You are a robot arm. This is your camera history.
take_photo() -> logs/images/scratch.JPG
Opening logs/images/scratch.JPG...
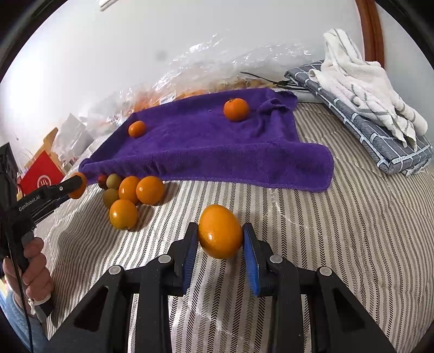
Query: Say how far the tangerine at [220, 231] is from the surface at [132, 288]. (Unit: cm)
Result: 6.4
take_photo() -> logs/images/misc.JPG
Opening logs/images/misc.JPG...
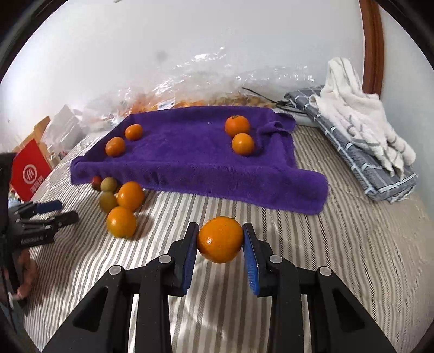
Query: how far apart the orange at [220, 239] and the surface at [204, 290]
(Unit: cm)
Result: 5.4
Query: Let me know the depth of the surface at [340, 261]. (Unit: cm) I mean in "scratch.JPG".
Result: 9.5
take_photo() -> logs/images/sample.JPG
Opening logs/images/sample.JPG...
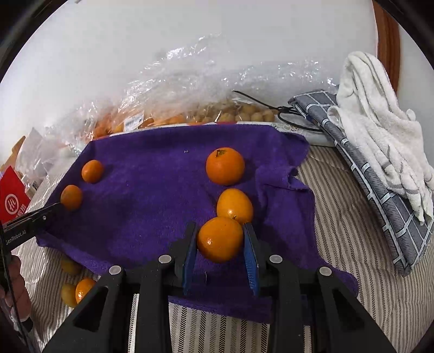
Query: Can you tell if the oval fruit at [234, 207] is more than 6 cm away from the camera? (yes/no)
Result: Yes.
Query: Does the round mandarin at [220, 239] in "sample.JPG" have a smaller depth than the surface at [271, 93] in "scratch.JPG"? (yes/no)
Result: Yes.
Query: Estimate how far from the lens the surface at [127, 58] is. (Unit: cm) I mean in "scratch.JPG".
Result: 37.1
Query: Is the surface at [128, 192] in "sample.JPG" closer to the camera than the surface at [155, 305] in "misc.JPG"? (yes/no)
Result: No.
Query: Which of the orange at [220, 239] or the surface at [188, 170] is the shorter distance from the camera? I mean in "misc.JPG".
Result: orange at [220, 239]
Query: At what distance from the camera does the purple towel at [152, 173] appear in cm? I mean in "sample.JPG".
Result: 21.2
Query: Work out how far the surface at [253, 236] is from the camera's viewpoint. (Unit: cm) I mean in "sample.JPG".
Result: 9.8
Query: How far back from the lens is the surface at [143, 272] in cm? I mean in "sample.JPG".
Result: 6.4
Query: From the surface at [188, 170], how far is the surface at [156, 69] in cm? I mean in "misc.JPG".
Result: 44.3
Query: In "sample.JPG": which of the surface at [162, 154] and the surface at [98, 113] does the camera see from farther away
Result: surface at [98, 113]
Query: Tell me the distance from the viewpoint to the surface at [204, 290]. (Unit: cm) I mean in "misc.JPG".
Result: 11.5
